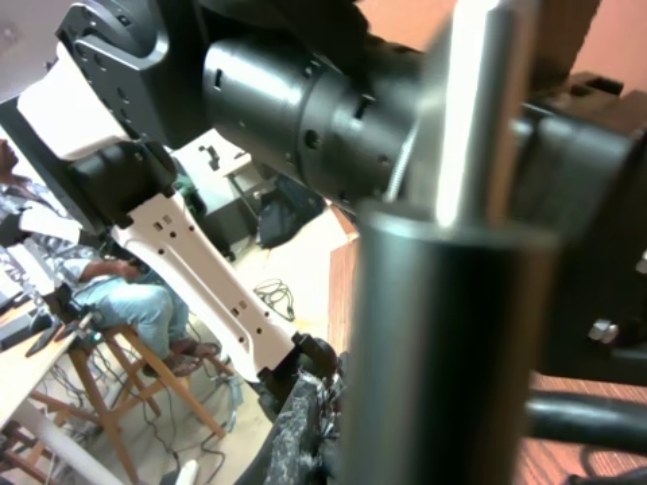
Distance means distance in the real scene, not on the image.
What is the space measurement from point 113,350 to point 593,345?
210.5cm

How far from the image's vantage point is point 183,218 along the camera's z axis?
0.407m

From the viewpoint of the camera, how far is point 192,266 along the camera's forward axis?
0.406 m

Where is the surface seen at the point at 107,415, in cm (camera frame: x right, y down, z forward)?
(-96.4, 77.5, 201.8)

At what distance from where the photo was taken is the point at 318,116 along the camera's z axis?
0.417 feet

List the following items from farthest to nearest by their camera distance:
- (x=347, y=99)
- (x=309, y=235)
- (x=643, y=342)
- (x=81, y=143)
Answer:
(x=309, y=235)
(x=81, y=143)
(x=347, y=99)
(x=643, y=342)

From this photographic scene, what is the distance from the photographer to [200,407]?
1.913 m

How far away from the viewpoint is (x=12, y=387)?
144.5 cm

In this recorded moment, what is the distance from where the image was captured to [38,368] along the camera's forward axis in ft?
4.829

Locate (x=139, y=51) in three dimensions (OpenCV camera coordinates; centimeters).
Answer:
(-6.6, -6.8, 16.0)

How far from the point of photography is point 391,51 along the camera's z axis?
0.128m

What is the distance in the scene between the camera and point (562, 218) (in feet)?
0.250

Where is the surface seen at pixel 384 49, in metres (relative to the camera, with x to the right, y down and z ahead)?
(0.018, -0.058, 0.129)

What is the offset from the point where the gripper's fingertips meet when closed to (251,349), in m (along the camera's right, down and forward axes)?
(-0.074, 0.068, 0.329)

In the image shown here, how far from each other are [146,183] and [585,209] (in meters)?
0.381

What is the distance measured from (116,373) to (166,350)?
0.521 m

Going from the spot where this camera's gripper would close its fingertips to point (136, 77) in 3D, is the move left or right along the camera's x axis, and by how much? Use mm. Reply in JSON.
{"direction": "left", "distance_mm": 71}

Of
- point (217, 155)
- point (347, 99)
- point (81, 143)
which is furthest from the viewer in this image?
point (217, 155)

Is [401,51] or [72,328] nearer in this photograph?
[401,51]

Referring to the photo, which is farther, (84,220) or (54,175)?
(84,220)

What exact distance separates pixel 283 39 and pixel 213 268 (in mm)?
305

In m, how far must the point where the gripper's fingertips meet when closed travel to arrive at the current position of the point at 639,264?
0.067

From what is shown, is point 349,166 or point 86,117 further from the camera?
point 86,117

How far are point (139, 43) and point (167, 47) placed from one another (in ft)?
0.051

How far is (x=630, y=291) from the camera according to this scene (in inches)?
3.53

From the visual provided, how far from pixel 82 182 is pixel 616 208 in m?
0.380

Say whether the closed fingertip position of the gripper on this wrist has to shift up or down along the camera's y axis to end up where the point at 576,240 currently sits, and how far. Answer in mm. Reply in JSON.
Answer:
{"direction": "up", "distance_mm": 35}
